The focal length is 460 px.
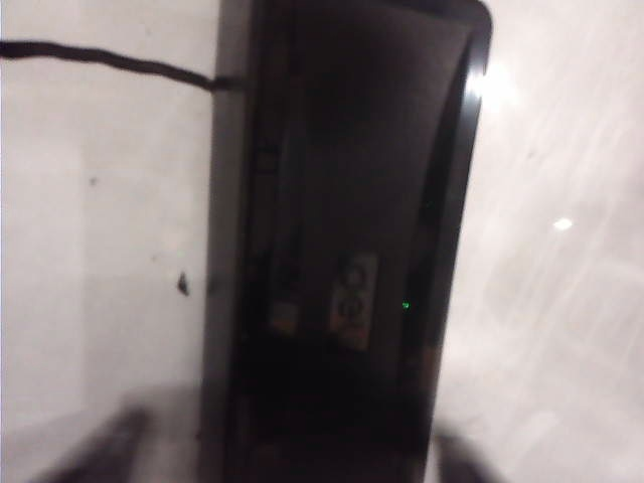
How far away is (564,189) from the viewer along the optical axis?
152 millimetres

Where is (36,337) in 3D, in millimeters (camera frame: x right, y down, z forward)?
(-63, 20, 99)

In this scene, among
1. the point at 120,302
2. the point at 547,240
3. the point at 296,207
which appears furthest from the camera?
the point at 547,240

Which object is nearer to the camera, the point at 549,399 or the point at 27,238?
the point at 27,238

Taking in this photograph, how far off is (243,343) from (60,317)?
0.153 ft

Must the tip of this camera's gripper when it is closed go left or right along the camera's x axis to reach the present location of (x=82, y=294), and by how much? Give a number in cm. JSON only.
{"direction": "left", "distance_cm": 4.5}

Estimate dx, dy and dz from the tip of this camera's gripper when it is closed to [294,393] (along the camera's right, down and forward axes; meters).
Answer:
(0.003, -0.010, -0.010)

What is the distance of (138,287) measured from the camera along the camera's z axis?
0.103 m

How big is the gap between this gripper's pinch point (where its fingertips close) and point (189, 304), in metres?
0.036

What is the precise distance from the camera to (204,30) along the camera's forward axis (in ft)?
0.312

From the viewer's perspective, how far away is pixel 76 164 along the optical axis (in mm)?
94

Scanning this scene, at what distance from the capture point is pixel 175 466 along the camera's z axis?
0.120 meters

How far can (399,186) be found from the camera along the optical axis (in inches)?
3.27

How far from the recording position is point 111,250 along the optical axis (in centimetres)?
10.0

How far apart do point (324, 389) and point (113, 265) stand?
0.054 meters

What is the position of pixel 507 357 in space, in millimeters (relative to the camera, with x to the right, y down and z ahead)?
(62, 40, 161)

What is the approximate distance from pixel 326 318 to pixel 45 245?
61 millimetres

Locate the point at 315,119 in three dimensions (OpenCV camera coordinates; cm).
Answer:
(-0.3, -2.1, 7.7)

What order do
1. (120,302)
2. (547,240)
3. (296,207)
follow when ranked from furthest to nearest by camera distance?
(547,240)
(120,302)
(296,207)

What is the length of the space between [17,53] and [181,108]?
3.0 centimetres

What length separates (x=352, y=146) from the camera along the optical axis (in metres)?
0.079

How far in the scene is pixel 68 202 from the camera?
9.5cm

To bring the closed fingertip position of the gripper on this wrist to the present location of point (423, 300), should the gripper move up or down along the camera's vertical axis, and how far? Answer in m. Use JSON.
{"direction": "up", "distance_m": 0.027}

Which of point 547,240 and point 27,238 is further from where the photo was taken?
point 547,240

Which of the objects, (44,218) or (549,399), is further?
(549,399)

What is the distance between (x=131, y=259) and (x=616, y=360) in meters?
0.187
